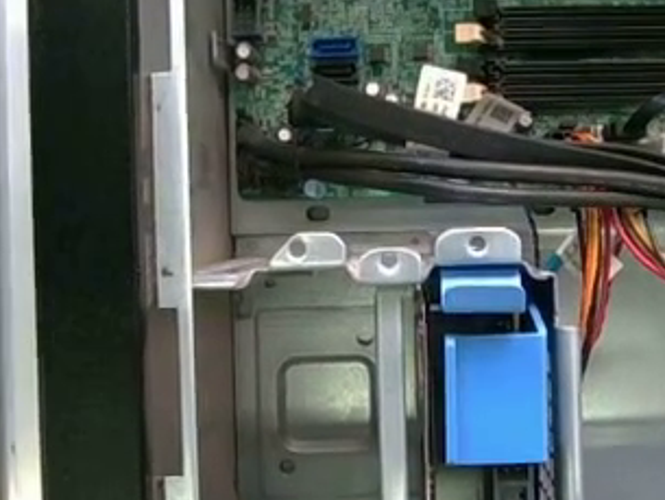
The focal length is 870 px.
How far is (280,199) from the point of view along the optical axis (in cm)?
32.3

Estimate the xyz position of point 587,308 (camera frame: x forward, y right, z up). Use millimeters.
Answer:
(254, 77, -18)

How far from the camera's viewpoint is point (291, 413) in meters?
0.330

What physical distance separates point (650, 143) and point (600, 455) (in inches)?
4.76

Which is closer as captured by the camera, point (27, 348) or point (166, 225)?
point (166, 225)

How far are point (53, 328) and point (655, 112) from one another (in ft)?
0.663

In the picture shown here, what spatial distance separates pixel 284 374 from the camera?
13.01 inches

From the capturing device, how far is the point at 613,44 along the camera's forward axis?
29.6 cm

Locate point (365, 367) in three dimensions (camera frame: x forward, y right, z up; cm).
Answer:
(32.9, 1.3, -4.4)

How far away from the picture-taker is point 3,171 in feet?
1.127

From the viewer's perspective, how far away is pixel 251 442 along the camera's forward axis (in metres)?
0.331

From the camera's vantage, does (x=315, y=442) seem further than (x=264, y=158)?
Yes

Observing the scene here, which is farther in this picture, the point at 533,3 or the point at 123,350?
the point at 533,3

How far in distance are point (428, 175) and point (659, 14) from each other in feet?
0.397

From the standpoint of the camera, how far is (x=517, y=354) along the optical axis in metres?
0.171

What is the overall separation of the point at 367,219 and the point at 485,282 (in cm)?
15.3

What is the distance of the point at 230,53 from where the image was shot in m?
0.316

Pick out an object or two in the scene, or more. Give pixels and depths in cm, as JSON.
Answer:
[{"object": "disk", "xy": [493, 389], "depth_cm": 17.2}]
